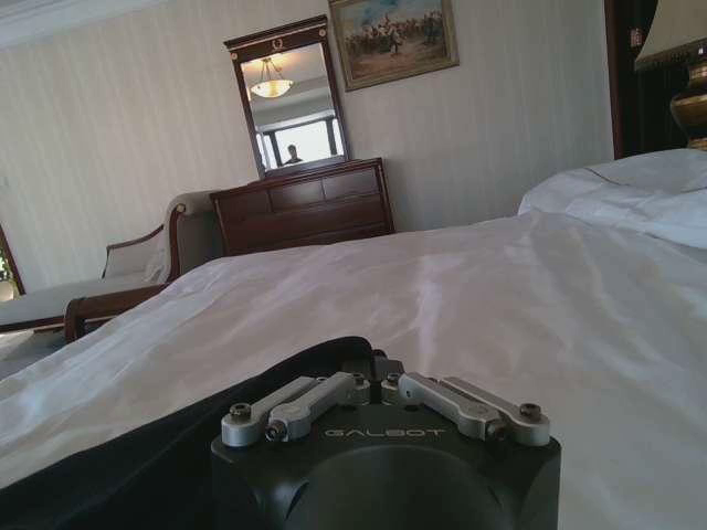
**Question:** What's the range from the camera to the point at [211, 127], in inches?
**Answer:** Approx. 128.0 in

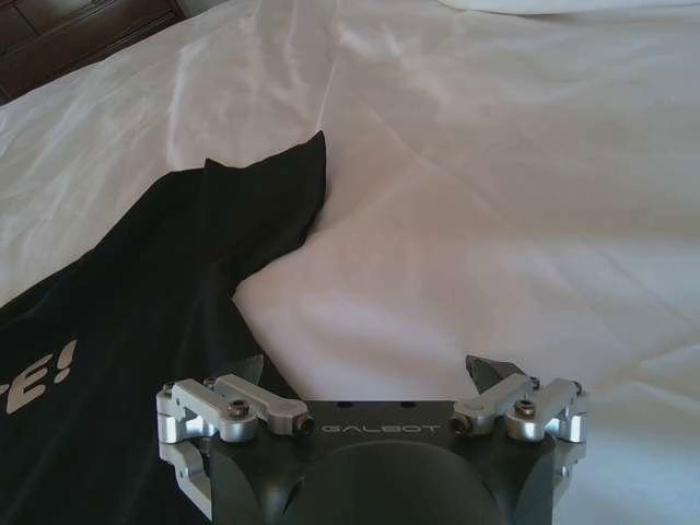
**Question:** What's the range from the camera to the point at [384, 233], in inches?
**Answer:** Approx. 12.3 in

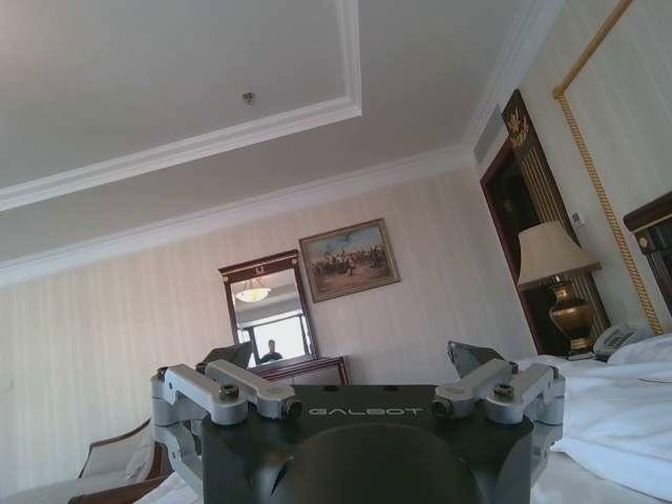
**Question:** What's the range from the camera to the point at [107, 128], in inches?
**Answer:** Approx. 104.1 in

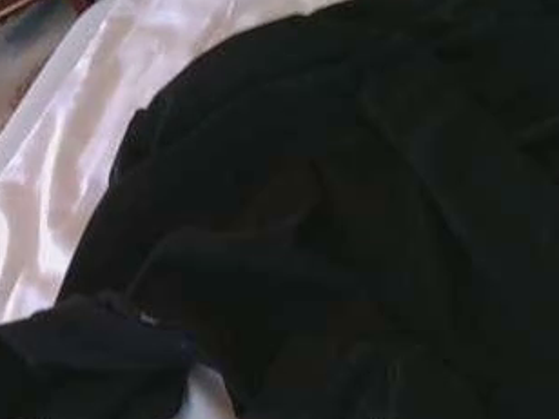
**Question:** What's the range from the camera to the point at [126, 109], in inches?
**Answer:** Approx. 28.8 in

